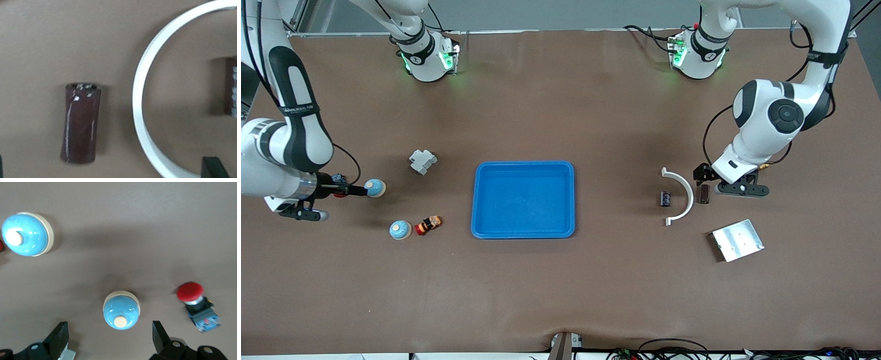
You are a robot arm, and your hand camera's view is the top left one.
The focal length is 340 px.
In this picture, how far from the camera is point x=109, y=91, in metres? approximately 0.293 metres
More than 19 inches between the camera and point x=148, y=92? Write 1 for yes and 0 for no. 0
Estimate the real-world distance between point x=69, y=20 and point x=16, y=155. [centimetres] approximately 12.8 centimetres
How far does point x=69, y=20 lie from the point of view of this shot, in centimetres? approximately 28.2 centimetres
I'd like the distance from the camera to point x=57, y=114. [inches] approximately 11.8 inches
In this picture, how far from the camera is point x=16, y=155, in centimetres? approximately 30.7 centimetres
